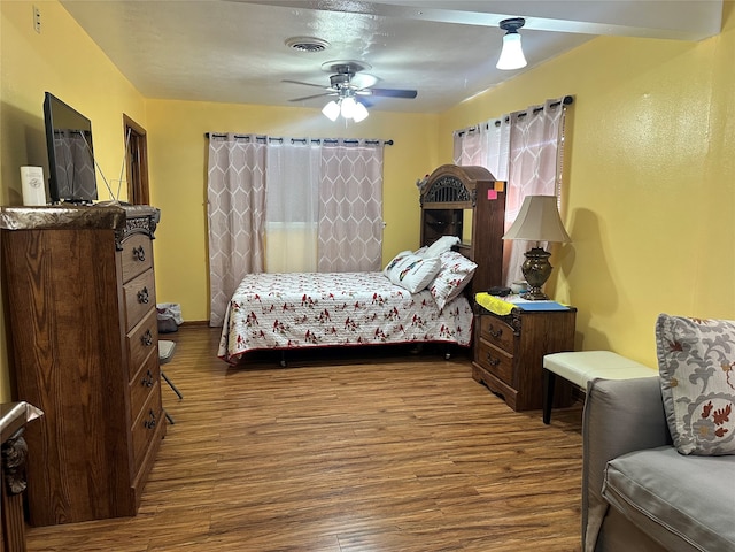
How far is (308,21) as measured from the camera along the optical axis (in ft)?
9.30

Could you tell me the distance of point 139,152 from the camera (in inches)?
190

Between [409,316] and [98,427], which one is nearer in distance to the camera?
[98,427]

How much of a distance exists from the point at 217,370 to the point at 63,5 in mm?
2607

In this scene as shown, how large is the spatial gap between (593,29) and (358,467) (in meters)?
2.42

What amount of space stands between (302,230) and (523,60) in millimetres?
3483

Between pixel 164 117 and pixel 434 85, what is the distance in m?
2.81

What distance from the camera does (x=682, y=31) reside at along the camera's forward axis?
2283mm

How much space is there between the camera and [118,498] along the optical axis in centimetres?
202

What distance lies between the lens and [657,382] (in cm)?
171

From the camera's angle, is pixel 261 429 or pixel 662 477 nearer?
pixel 662 477

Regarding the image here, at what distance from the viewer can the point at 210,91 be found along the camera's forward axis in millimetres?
4613

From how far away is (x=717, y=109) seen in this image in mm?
2324

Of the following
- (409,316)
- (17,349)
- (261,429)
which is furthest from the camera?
(409,316)

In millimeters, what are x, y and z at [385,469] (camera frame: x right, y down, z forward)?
(90, 974, 2414)

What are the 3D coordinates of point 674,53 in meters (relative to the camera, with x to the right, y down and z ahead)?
(1.64, -1.18, 2.55)

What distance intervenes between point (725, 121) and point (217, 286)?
457cm

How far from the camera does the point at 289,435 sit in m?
2.78

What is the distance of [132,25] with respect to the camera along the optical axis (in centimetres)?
291

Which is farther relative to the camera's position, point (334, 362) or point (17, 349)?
point (334, 362)

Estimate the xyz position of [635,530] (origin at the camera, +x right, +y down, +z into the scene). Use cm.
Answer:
(88, 84, 158)

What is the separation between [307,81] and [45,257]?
298 cm

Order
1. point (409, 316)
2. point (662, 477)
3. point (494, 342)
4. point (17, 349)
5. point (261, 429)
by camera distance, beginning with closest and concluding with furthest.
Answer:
point (662, 477)
point (17, 349)
point (261, 429)
point (494, 342)
point (409, 316)
